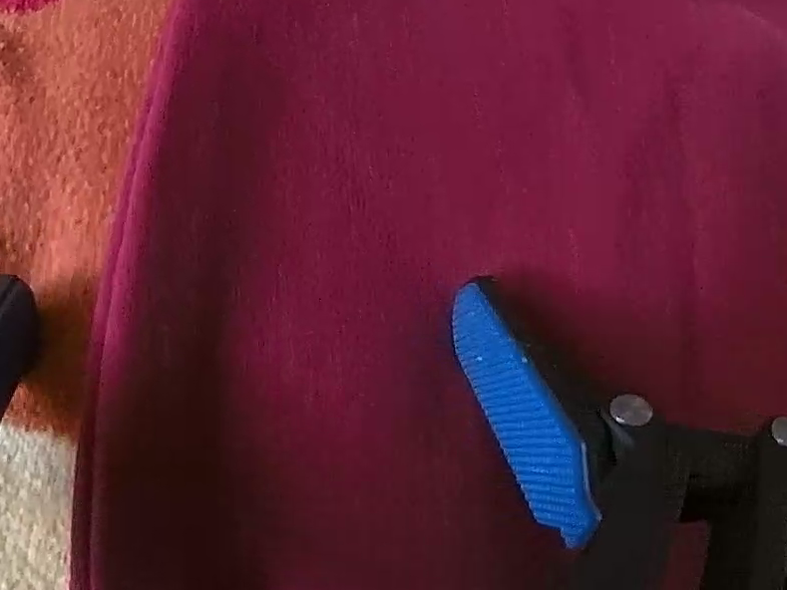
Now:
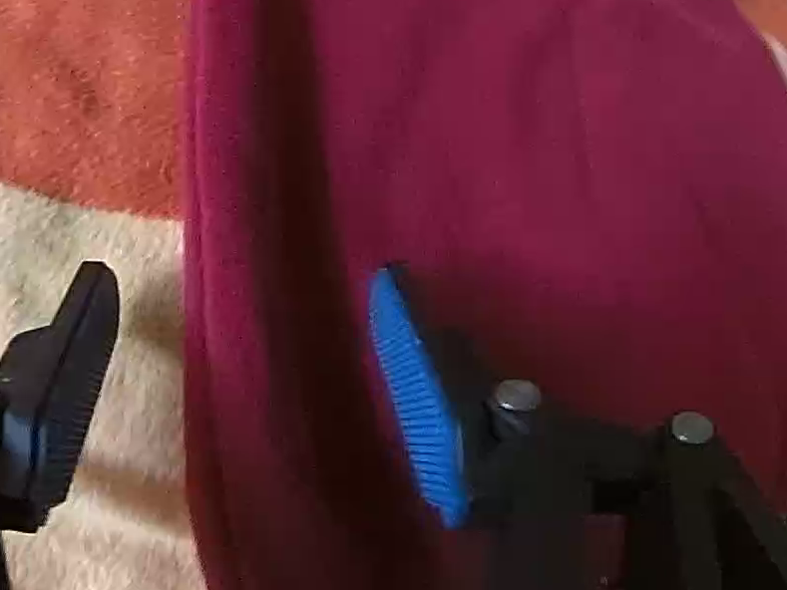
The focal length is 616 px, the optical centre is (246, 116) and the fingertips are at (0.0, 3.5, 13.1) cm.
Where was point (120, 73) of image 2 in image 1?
[56, 244]
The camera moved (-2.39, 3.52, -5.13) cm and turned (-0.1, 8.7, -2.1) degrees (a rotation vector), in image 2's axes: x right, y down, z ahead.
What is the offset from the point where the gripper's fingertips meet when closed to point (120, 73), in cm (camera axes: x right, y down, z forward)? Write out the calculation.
Same point in image 1: (56, 244)
Lens distortion: small
With the camera's turn undone = (56, 244) rotated by (0.1, -8.7, 2.1) degrees = (-57, 242)
Disparity in x = -57 - 120 = -177 px
Pixels from centre = -57 - 246 = -303 px
Depth = (focal length * move right - pixels from centre * move ahead) / disparity = (616 * (-2.39) - (-303) * (-5.13)) / (-177) = (-1472.24 - 1554.39) / (-177) = -3026.63 / (-177) = 17.1 cm
Right of the camera = (x - centre x) * depth / focal length = (120 - 246) * 17.1 / 616 = -3.5 cm
Down from the camera = (y - centre y) * depth / focal length = (73 - 116) * 17.1 / 616 = -1.2 cm
From the fingertips = (right, down, depth) - fingertips = (-3.5, -1.2, 17.1) - (0.0, 3.5, 13.1) = (-3.5, -4.7, 4.0) cm
Would the fingertips close on that exact spot? no
